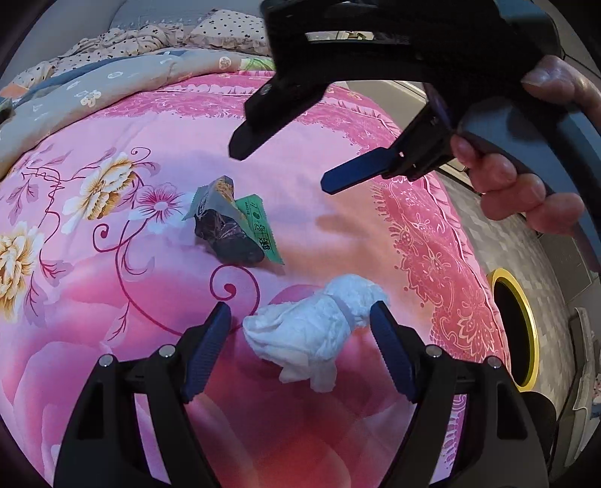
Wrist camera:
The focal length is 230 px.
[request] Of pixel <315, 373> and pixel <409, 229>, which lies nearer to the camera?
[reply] pixel <315, 373>
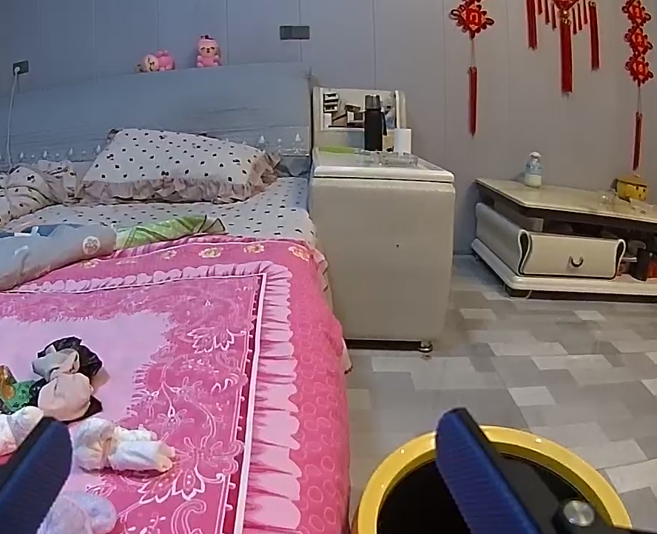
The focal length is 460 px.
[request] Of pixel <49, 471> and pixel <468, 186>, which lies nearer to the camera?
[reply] pixel <49, 471>
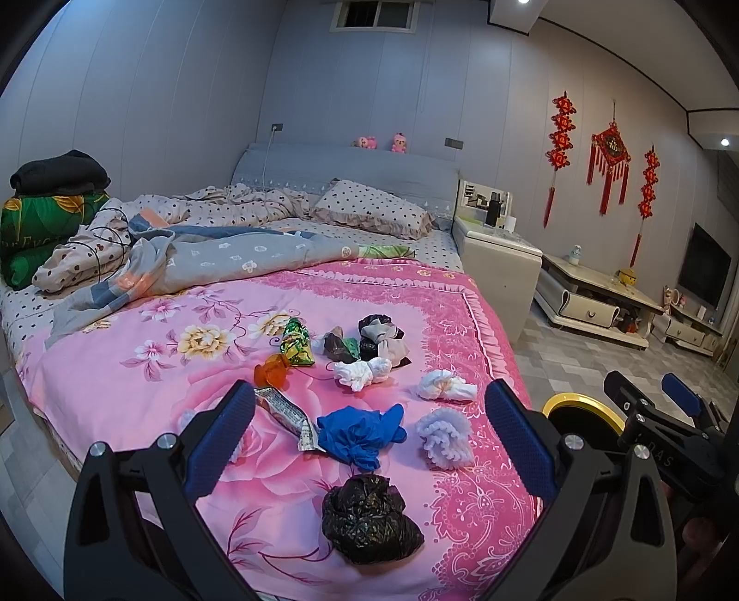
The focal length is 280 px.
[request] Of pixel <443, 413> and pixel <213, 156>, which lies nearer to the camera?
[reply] pixel <443, 413>
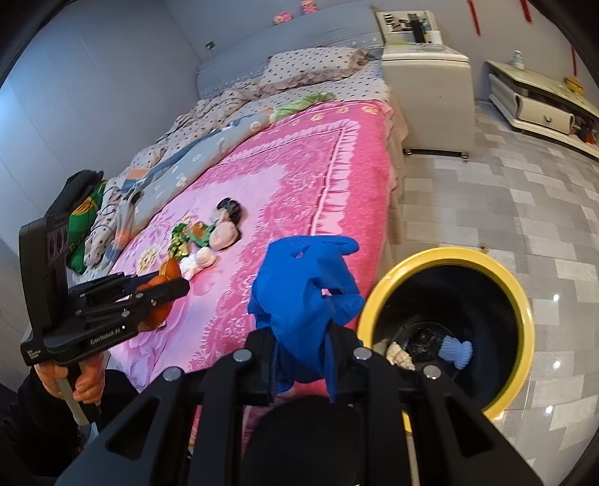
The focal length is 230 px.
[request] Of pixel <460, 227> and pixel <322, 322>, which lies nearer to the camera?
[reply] pixel <322, 322>
